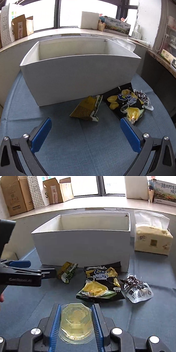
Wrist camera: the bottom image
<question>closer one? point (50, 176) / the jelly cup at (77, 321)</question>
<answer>The jelly cup at (77, 321)</answer>
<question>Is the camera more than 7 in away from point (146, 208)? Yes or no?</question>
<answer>Yes</answer>
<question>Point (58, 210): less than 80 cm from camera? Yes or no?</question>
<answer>Yes</answer>
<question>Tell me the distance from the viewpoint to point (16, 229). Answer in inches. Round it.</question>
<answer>29 in</answer>
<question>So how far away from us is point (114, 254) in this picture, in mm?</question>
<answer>318 mm</answer>
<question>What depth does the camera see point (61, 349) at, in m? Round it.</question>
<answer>0.19 m</answer>
